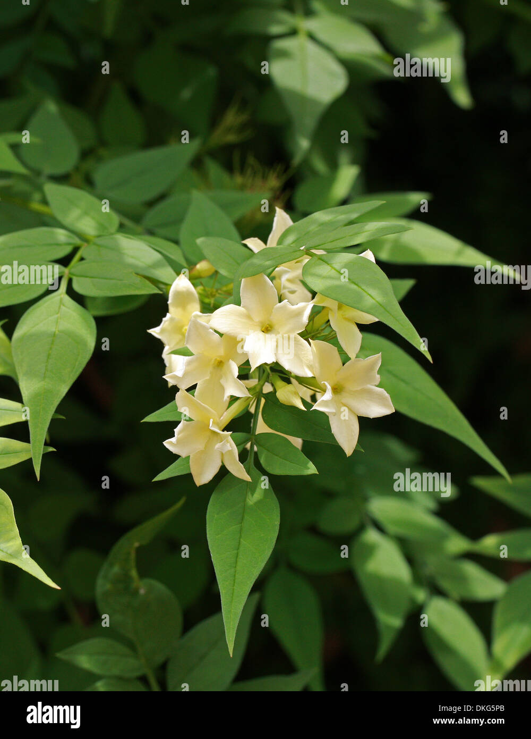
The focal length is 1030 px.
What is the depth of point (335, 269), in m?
0.241
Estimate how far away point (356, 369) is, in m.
0.242
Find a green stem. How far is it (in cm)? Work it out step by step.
Pixel: (255, 418)
Endpoints: (248, 473), (262, 369)
Span in the image = √((262 - 248)² + (473 - 369)²) = 105 px
True span ≈ 2.6 cm
Depth = focal length · true span / span in the image = 1030 · 2.6 / 105 = 25.5 cm
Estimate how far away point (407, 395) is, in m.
0.281
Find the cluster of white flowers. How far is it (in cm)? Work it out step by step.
Pixel: (267, 350)
Endpoints: (172, 384), (376, 319)
Span in the image = √((376 - 172)² + (384 - 319)²) = 214 px
True span ≈ 5.0 cm
Depth = focal length · true span / span in the image = 1030 · 5.0 / 214 = 24.1 cm
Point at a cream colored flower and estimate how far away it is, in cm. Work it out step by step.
Pixel: (348, 392)
Endpoints: (333, 346), (353, 449)
Span in the image = √((353 - 333)² + (449 - 346)²) = 105 px
True span ≈ 2.5 cm
Depth = focal length · true span / span in the image = 1030 · 2.5 / 105 = 24.5 cm
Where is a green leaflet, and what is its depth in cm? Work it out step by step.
Pixel: (241, 540)
Endpoints: (229, 651), (253, 469)
Span in the image = √((253 - 229)² + (651 - 469)²) = 184 px
True span ≈ 4.2 cm
Depth = focal length · true span / span in the image = 1030 · 4.2 / 184 = 23.5 cm
